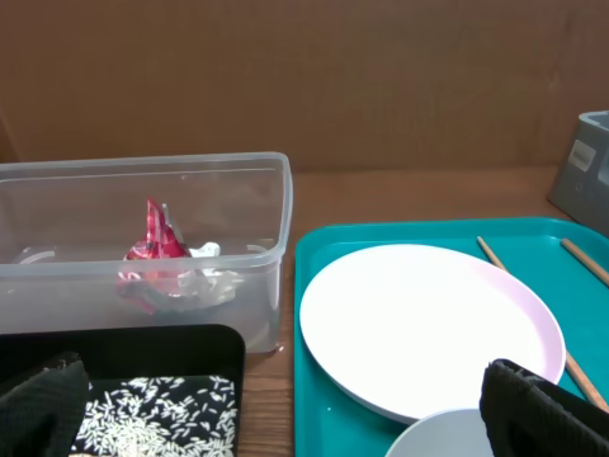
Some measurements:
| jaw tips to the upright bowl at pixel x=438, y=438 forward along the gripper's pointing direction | 7.2 cm |
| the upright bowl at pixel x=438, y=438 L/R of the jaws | right |
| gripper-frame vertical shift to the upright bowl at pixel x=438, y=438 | 11.8 cm down |
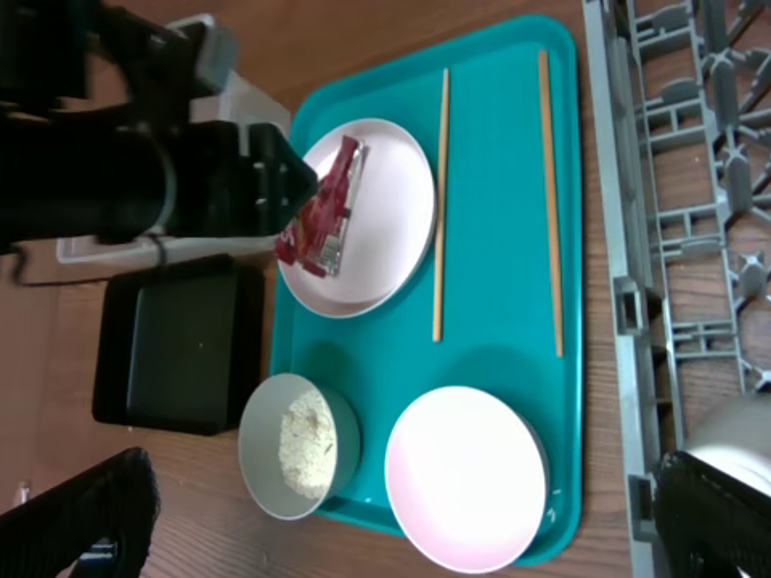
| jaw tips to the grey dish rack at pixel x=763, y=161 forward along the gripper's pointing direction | 24.4 cm |
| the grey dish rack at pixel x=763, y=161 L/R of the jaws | right |
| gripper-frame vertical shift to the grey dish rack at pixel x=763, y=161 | 1.1 cm up |
